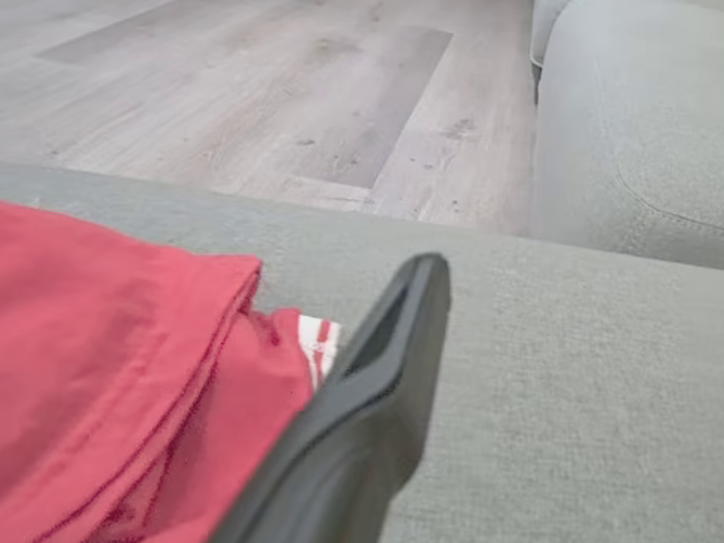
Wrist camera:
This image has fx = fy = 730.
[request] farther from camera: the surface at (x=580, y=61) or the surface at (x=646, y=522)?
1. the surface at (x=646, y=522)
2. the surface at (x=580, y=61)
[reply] 2
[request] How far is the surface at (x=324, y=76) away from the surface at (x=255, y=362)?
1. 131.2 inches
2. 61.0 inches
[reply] 2
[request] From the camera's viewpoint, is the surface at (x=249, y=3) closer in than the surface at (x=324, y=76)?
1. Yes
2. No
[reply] 2
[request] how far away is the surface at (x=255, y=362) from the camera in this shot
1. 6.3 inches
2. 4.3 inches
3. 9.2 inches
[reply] 3
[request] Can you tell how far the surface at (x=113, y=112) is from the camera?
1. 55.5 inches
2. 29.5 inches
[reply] 1
